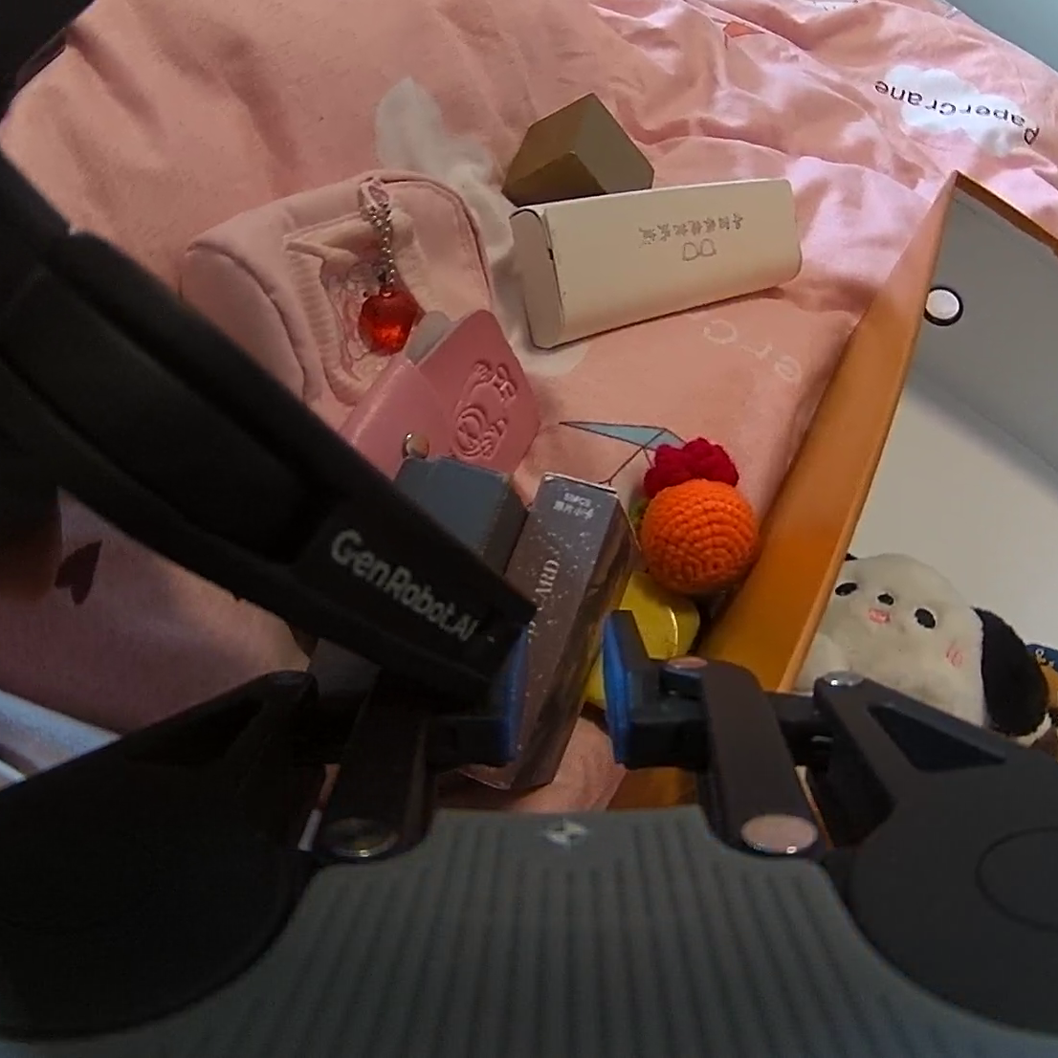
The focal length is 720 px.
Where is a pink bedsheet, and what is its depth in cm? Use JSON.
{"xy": [293, 45], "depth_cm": 22.3}
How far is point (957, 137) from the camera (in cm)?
55.2
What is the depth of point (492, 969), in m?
0.04
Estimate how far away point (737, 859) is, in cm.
5.3
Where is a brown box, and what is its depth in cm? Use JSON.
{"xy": [574, 153], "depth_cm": 30.7}
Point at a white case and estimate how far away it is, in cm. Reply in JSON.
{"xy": [611, 261], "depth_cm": 29.4}
